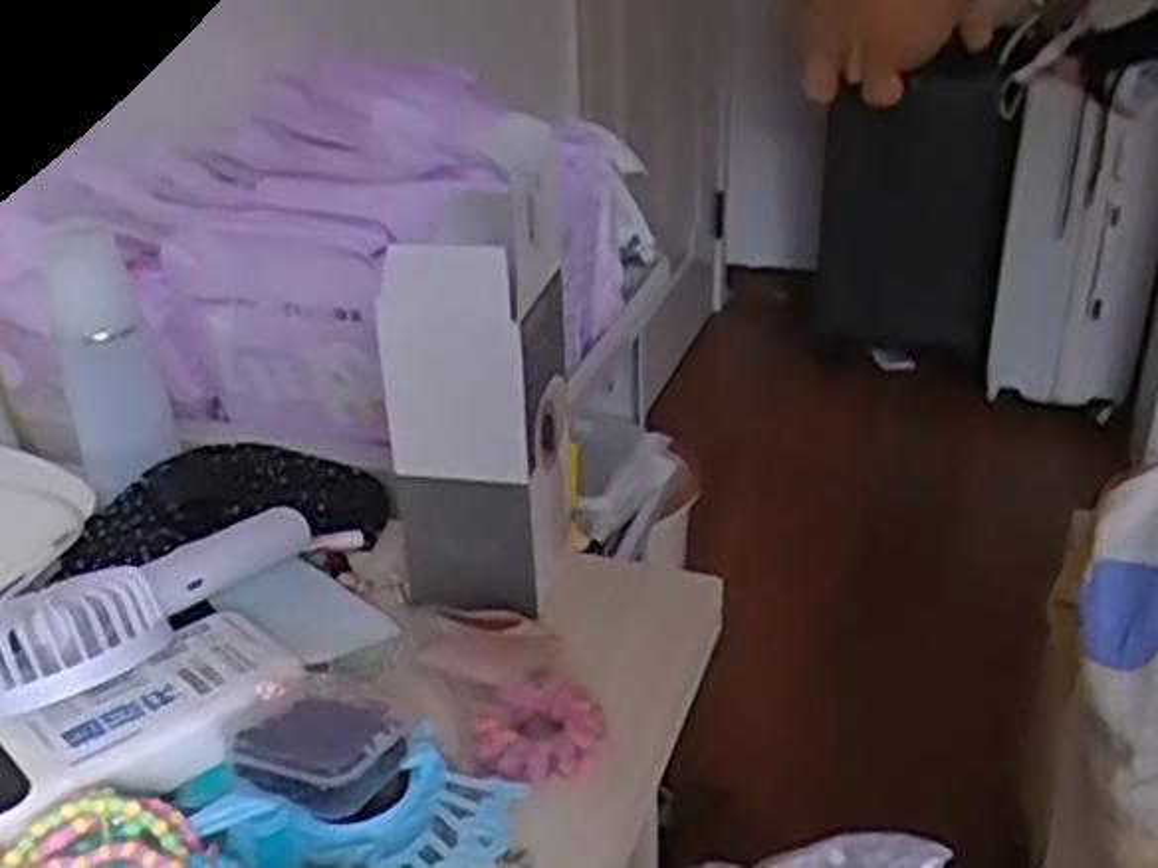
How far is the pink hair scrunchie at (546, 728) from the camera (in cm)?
48.7
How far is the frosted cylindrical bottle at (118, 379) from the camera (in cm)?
61.8
